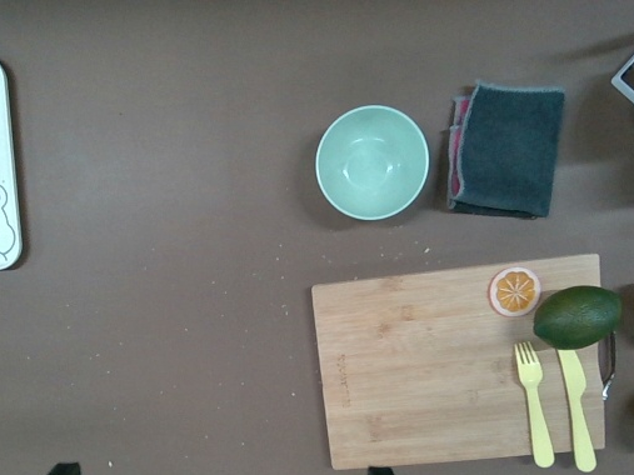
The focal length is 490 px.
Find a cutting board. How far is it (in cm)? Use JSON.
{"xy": [444, 363], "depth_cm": 58.1}
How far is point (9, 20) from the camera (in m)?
0.588
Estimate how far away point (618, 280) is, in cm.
55.8
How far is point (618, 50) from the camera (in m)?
0.524
